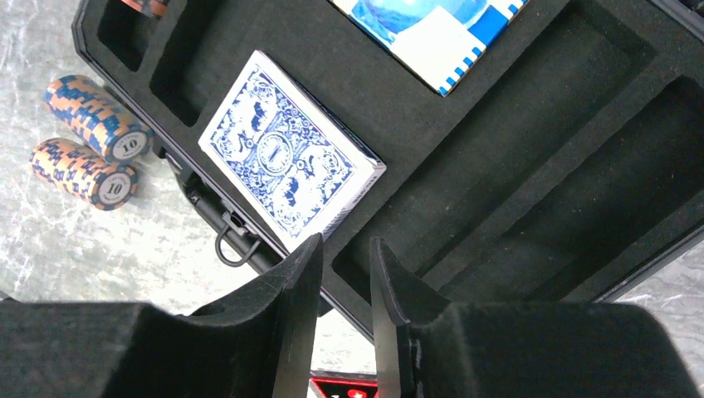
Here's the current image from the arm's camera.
**Find the distance between the blue card deck at (301, 167) and the camera. Report lengths in centimetres. Leave out the unit.**
18.9

**The blue card deck at (301, 167) — how wide is it in reality? Report lengths in centimetres. Leave out the unit.**
9.2

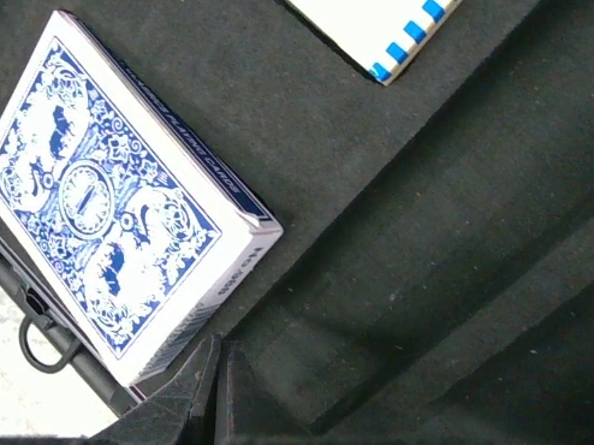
**Find the distance between the blue card deck at (144, 229) and the camera. Report lengths in centimetres. Leave out the unit.**
15.1

